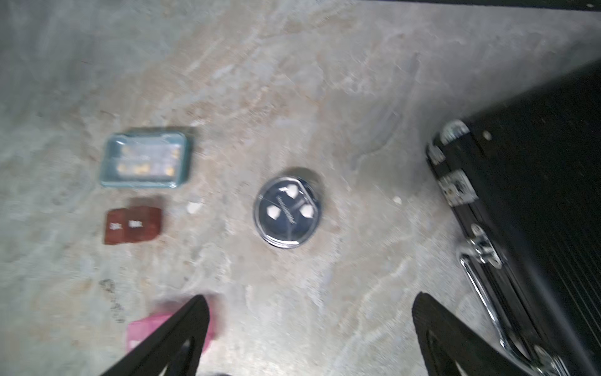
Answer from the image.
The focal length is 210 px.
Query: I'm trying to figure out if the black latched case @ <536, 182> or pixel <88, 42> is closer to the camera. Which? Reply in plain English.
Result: The black latched case @ <536, 182> is nearer the lens.
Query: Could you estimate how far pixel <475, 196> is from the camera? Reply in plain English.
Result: Its depth is about 6.9 in.
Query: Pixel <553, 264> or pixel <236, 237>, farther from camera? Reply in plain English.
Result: Pixel <236, 237> sits farther back.
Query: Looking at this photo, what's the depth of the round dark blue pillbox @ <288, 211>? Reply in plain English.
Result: Approximately 9.8 in.
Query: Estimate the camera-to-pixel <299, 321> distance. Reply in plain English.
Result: It's roughly 8.9 in from the lens.
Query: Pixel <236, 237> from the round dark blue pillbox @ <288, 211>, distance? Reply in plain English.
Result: About 2.7 in apart.
